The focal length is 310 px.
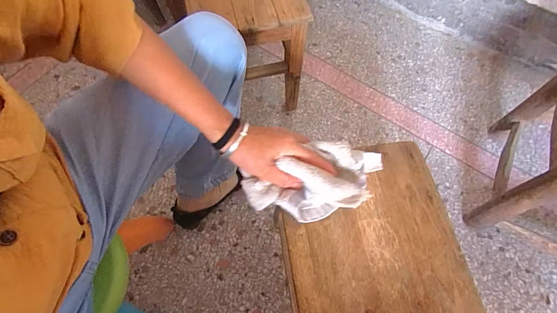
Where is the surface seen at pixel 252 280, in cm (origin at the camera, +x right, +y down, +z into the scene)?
(-5.6, 26.6, 66.9)

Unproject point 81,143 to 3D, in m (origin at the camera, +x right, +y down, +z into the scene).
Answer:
(-0.241, -0.016, 0.381)

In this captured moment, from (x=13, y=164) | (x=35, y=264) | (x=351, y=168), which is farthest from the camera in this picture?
(x=351, y=168)

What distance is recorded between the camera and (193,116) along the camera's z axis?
14.05 inches

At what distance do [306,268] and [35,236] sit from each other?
269 mm

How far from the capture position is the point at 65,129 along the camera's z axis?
382 mm

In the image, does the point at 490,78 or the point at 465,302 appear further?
the point at 490,78

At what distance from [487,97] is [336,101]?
0.430 m

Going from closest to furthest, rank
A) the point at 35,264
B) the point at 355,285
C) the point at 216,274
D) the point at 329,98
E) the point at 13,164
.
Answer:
the point at 13,164
the point at 35,264
the point at 355,285
the point at 216,274
the point at 329,98

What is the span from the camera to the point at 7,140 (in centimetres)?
20.8

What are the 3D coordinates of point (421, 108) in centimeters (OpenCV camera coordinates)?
(39.5, -13.2, 86.3)

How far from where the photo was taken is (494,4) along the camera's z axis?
83.6cm

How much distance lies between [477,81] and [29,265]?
1.065 m

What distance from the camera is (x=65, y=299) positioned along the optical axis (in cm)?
31.2

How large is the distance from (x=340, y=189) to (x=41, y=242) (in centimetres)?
30.1

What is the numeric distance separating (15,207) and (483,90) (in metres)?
1.053

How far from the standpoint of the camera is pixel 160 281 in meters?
0.669

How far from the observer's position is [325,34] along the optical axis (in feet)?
3.189

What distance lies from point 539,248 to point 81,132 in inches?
36.31

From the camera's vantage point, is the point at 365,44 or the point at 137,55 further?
the point at 365,44

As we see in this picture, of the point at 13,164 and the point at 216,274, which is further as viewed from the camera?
the point at 216,274

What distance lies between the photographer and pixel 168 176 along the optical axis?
77.7cm

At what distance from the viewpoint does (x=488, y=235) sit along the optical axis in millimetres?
719
